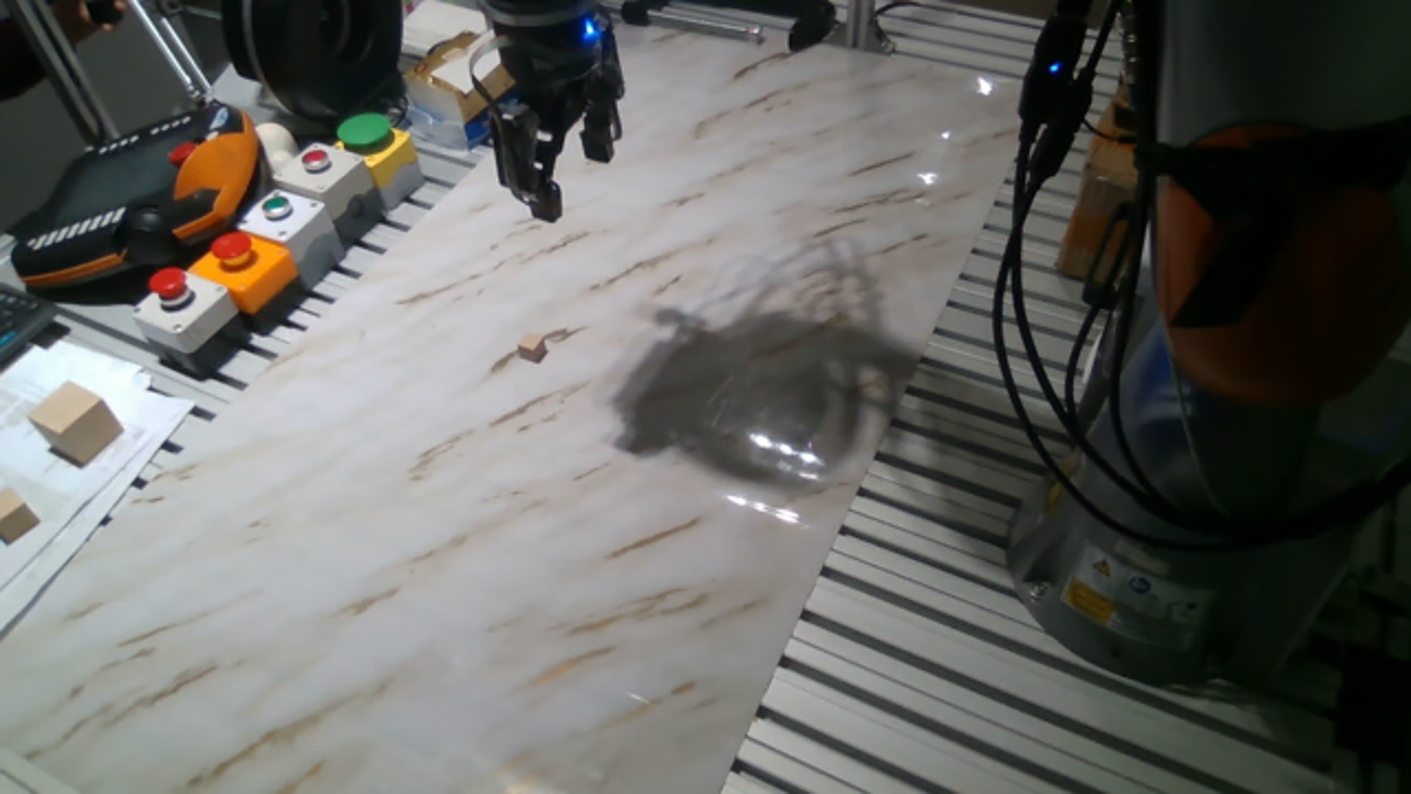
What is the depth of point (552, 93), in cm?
75.7
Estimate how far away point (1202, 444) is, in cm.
66.0
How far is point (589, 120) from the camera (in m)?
0.85
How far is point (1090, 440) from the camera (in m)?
0.71
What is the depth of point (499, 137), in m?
0.74
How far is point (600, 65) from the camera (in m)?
0.82
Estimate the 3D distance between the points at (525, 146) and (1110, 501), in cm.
48.6
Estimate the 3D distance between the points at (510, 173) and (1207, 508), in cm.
54.4
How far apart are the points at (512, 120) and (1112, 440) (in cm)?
47.8
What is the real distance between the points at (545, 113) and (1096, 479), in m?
0.48
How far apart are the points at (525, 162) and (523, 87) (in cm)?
5.4
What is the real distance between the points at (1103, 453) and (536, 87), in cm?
47.8
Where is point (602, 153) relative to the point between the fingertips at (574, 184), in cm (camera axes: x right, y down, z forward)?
2.2, -3.1, 2.0
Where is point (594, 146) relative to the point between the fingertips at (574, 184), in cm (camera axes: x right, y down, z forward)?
1.4, -3.6, 1.9
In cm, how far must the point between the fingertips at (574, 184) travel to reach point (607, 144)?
4.6
